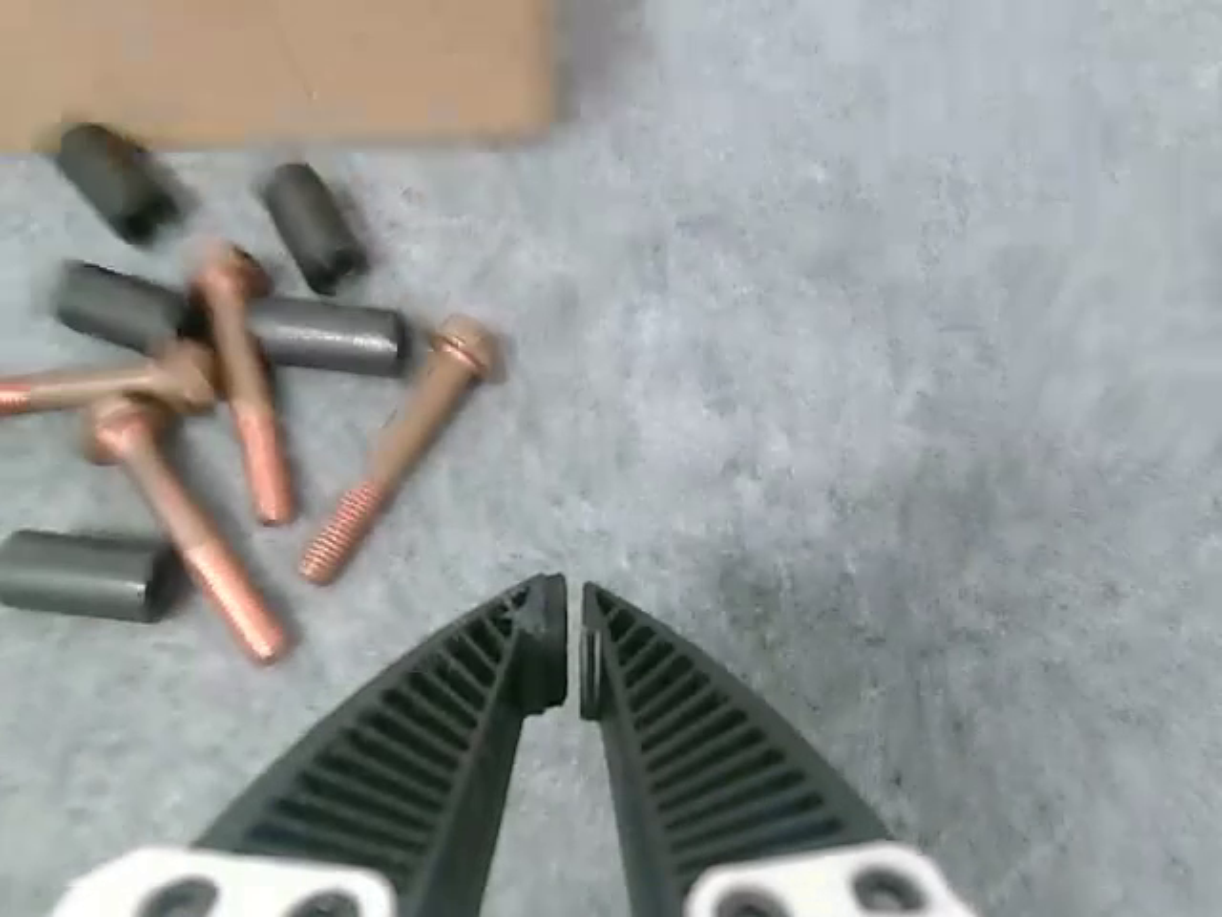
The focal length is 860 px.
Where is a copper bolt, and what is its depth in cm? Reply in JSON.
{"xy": [464, 358], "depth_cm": 21.9}
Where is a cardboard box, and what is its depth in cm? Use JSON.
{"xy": [180, 71], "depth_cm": 22.9}
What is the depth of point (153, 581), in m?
0.191
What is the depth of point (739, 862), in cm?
8.1
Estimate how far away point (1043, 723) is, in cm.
20.0
